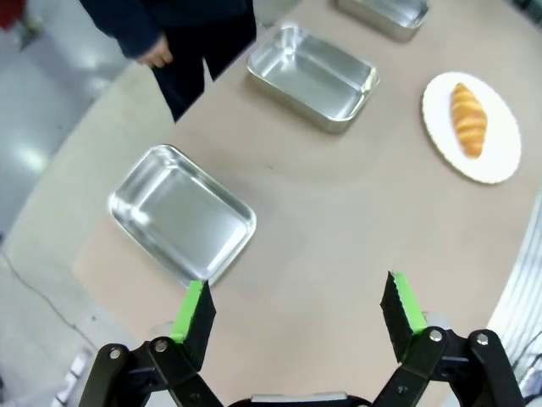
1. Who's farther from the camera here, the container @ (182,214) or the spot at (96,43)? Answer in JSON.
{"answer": "spot at (96,43)"}
